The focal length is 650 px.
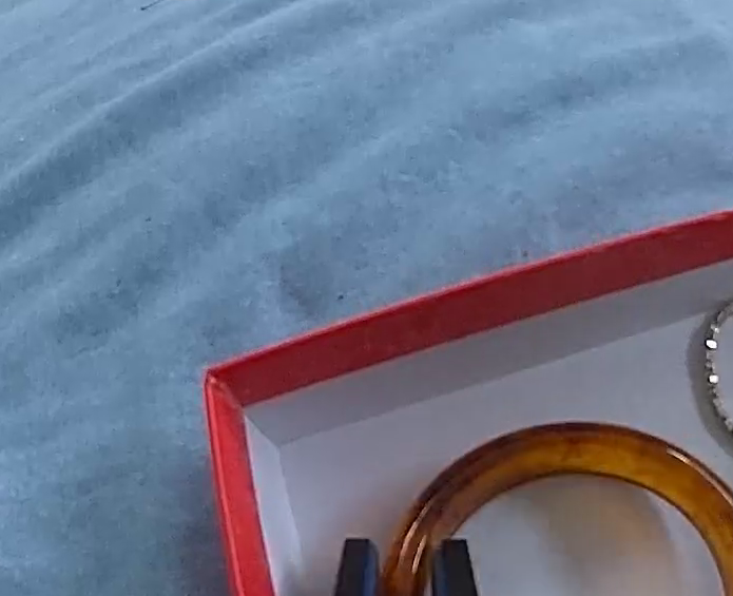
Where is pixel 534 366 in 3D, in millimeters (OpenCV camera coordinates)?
(37, 15, 138)

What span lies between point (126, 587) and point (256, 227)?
9.9 cm

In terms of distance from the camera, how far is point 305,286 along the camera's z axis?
162 mm

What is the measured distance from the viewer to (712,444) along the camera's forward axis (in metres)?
0.12

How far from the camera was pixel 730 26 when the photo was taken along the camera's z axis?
0.691ft

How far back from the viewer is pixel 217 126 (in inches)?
7.98

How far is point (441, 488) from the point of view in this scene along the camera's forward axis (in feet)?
0.40

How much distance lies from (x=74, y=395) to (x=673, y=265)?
14.2cm

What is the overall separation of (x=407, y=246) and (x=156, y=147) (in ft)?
0.31

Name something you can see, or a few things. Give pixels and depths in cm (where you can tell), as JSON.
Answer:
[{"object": "red box", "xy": [519, 295], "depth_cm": 11.4}, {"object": "amber bangle", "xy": [625, 459]}]

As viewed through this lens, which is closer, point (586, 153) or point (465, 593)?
point (465, 593)

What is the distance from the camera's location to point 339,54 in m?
0.22

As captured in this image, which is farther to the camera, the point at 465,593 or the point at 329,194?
the point at 329,194

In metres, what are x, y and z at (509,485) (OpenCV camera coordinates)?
(0.029, 0.037, 0.124)

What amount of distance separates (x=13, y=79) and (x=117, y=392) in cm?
18.9

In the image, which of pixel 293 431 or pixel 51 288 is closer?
pixel 293 431

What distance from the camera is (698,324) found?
0.14m

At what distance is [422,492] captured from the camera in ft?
0.40
